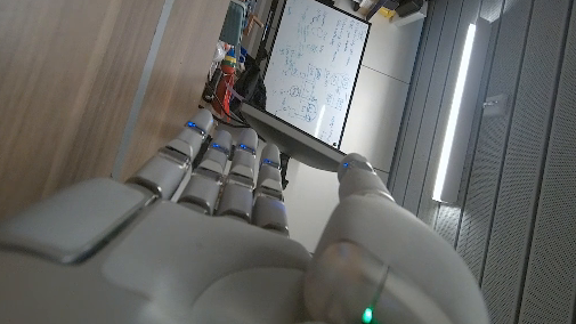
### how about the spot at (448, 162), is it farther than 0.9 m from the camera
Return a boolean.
true

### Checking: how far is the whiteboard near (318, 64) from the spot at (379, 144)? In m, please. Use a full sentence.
The real-world distance between the whiteboard near (318, 64) and the spot at (379, 144) is approximately 0.93 m.

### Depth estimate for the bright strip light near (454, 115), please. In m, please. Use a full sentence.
From the lens, the bright strip light near (454, 115) is about 1.72 m away.

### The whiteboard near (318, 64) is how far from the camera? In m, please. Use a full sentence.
The camera is separated from the whiteboard near (318, 64) by 1.89 m.

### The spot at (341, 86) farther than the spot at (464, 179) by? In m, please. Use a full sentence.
The depth of the spot at (341, 86) minus the depth of the spot at (464, 179) comes out to 0.26 m.

